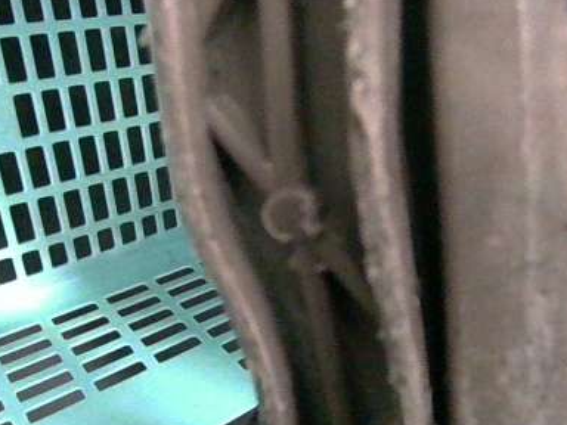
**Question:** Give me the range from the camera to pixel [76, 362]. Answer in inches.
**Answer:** 11.6 inches.

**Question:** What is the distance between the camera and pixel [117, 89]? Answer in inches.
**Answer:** 12.5 inches.

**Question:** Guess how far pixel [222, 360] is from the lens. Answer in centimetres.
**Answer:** 28.7 centimetres.

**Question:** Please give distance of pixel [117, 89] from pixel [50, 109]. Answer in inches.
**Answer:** 1.4 inches.

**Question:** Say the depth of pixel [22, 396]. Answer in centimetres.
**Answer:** 27.5 centimetres.

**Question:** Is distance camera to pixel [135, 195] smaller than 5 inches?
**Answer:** Nope.

